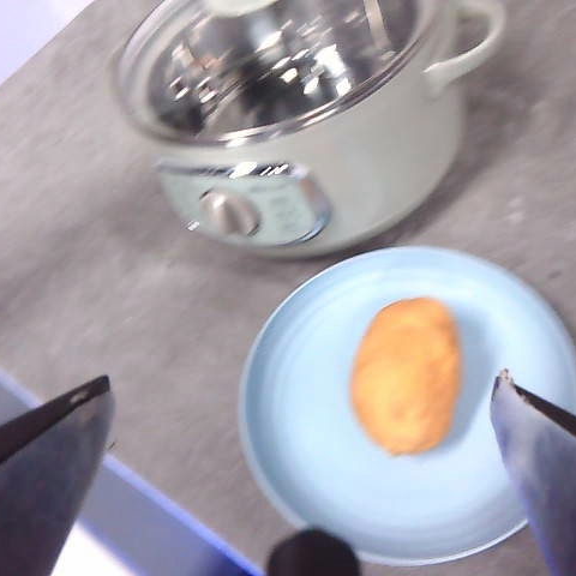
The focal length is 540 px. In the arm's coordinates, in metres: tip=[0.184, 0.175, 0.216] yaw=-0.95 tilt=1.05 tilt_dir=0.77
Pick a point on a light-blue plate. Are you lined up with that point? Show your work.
Light-blue plate: pixel (441, 504)
Going straight down, the gripper lands at: (396, 556)
Error right in the picture ≈ 0.026 m
Error up in the picture ≈ 0.028 m
Picture right, in the arm's axes = (cos(yaw), sin(yaw)) = (cos(-0.95), sin(-0.95)) = (0.582, -0.813)
Picture up, in the arm's axes = (-sin(yaw), cos(yaw)) = (0.813, 0.582)
Move = error right · picture right + error up · picture up = 0.026 · (0.582, -0.813) + 0.028 · (0.813, 0.582) = (0.038, -0.005) m
Goal = tip + move = (0.184, 0.175) + (0.038, -0.005) = (0.222, 0.170) m
Distance to move = √(0.038² + (-0.005)²) = 0.038 m
Lined up (within 0.02 m)? 0.038 ≥ 0.02, so no
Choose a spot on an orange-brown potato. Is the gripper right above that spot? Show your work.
Orange-brown potato: pixel (406, 381)
Going straight down, the gripper lands at: (396, 556)
Error right in the picture ≈ 0.018 m
Error up in the picture ≈ 0.077 m
Picture right, in the arm's axes = (cos(yaw), sin(yaw)) = (cos(-0.95), sin(-0.95)) = (0.582, -0.813)
Picture up, in the arm's axes = (-sin(yaw), cos(yaw)) = (0.813, 0.582)
Move = error right · picture right + error up · picture up = 0.018 · (0.582, -0.813) + 0.077 · (0.813, 0.582) = (0.073, 0.030) m
Goal = tip + move = (0.184, 0.175) + (0.073, 0.030) = (0.257, 0.205) m
Distance to move = √(0.073² + 0.030²) = 0.079 m
Lined up (within 0.02 m)? 0.079 ≥ 0.02, so no
